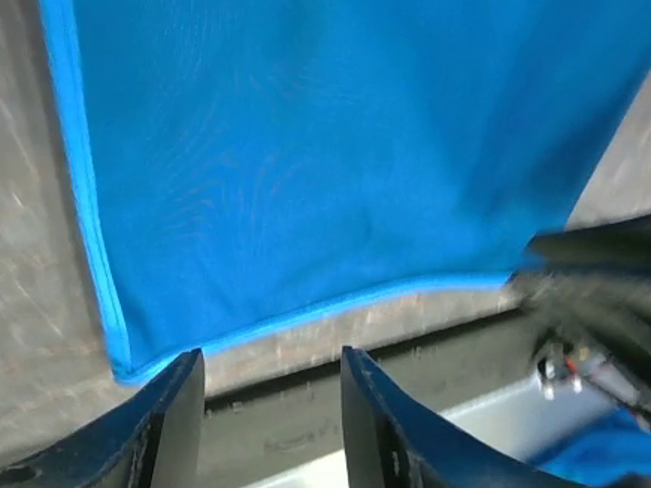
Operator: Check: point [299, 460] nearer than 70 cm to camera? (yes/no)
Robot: Yes.
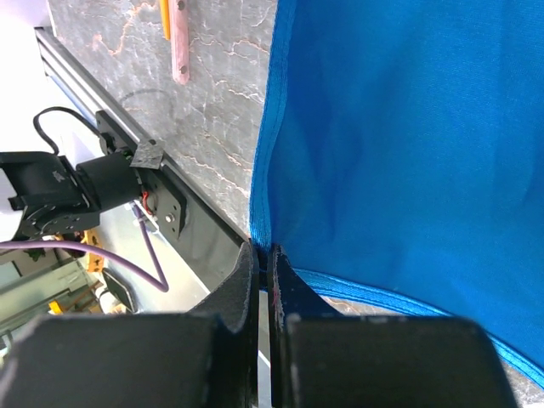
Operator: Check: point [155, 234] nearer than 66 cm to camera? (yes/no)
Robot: Yes.
